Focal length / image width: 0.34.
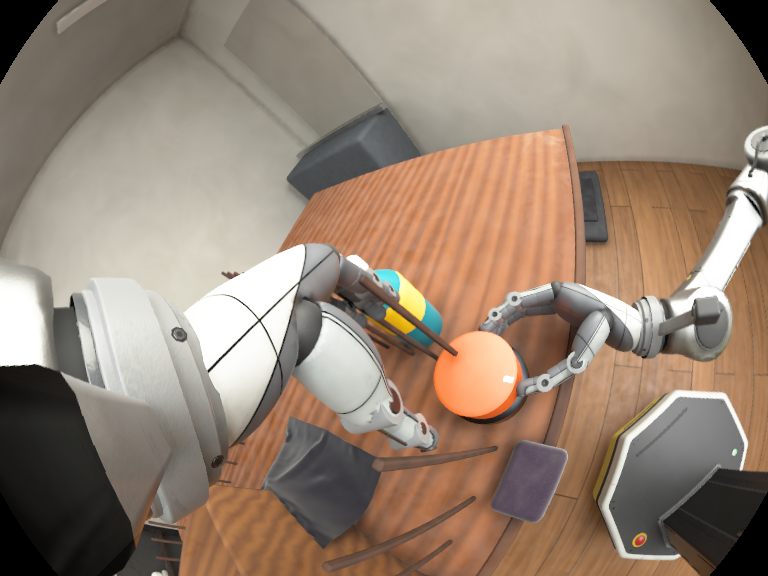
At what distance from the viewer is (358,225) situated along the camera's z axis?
2.268ft

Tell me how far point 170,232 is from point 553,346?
2.078 meters

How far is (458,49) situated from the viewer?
0.944 meters

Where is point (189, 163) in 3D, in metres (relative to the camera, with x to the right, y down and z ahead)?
(-1.429, -0.914, 1.397)

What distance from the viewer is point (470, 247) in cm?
43.0

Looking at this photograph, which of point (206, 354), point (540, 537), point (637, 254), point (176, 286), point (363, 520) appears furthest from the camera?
point (176, 286)

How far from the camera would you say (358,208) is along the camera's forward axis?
0.744 m

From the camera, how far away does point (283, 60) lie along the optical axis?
1233 mm

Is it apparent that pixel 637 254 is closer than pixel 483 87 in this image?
Yes

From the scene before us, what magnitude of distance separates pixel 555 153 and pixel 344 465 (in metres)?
0.699

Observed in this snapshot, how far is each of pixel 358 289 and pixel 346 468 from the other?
0.341 m

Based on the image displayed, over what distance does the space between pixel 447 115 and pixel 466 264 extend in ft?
4.809

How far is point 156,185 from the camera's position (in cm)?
124.0

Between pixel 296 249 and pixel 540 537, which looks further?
pixel 540 537

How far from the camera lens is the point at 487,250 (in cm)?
40.5

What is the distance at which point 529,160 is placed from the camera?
0.439 meters

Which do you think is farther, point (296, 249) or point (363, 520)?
point (363, 520)

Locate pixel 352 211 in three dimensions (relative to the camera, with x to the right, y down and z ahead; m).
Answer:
(-0.094, -0.229, 0.757)

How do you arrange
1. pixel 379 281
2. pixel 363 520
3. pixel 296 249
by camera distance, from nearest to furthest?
pixel 296 249 → pixel 379 281 → pixel 363 520

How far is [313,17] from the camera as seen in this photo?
3.027 ft

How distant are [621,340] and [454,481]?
0.251m

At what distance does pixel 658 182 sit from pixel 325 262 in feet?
5.982

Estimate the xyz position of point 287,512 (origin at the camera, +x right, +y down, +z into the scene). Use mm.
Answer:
(-135, 314, 253)
